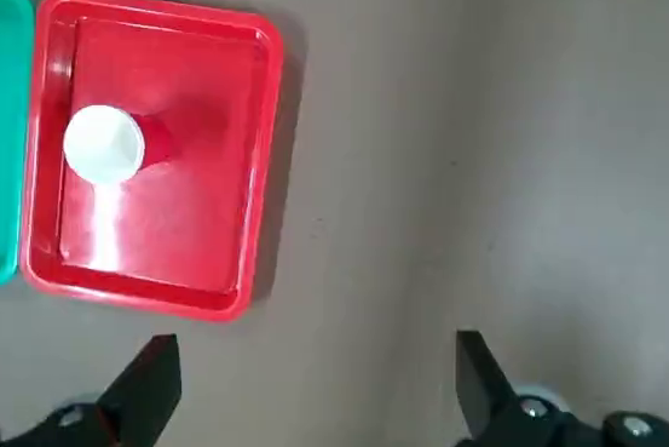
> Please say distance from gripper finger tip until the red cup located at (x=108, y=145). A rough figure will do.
34 centimeters
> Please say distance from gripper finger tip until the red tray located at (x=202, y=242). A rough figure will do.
42 centimeters
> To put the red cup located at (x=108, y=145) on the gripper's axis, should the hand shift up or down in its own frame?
up
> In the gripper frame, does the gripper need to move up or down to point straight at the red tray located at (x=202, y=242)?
down
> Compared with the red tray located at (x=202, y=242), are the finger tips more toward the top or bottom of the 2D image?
bottom
